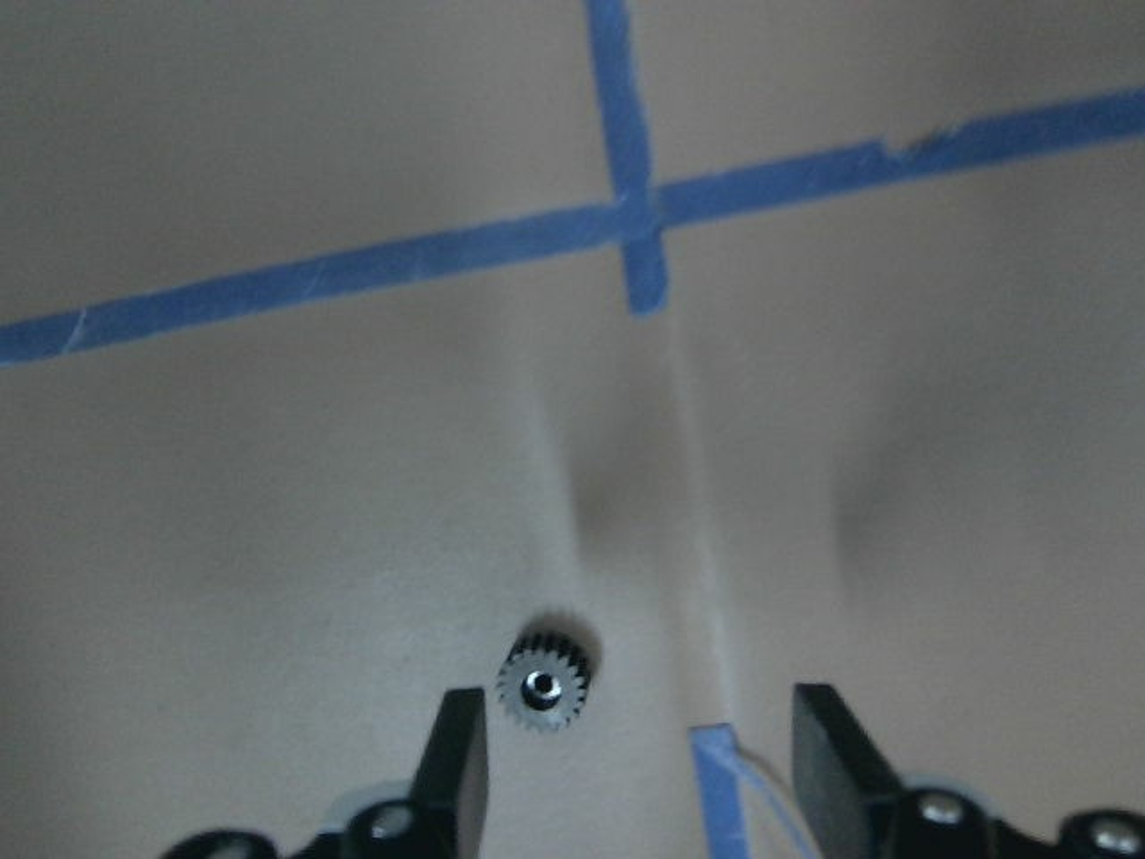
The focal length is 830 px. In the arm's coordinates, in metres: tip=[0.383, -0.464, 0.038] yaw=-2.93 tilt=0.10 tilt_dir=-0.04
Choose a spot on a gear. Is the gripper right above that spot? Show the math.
Gear: at (542, 686)
Going straight down, the gripper lands at: (642, 644)
Offset right in the image ≈ -0.025 m
Offset up in the image ≈ -0.011 m
Image right, in the arm's axes = (cos(yaw), sin(yaw)) = (cos(-2.93), sin(-2.93)) = (-0.978, -0.210)
Image up, in the arm's axes = (-sin(yaw), cos(yaw)) = (0.210, -0.978)
Move = offset right · image right + offset up · image up = -0.025 · (-0.978, -0.210) + (-0.011) · (0.210, -0.978) = (0.022, 0.016) m
New position = tip + move = (0.383, -0.464) + (0.022, 0.016) = (0.405, -0.448) m
Length of the move = √(0.022² + 0.016²) = 0.027 m
Lined up (within 0.02 m)? 0.027 ≥ 0.02, so no
